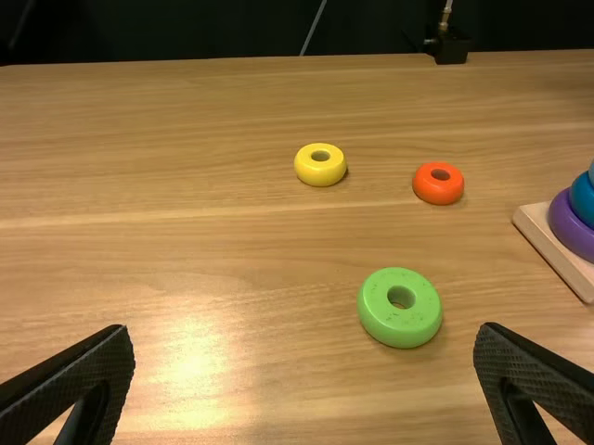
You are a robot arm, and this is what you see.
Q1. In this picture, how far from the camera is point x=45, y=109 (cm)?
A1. 44.0cm.

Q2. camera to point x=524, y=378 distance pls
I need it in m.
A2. 0.065m.

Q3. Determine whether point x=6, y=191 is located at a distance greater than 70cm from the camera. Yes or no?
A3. No.

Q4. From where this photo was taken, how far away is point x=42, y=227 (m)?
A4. 0.296m.

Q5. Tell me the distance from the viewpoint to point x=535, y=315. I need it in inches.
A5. 9.3in.

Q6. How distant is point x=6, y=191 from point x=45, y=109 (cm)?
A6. 16.2cm.

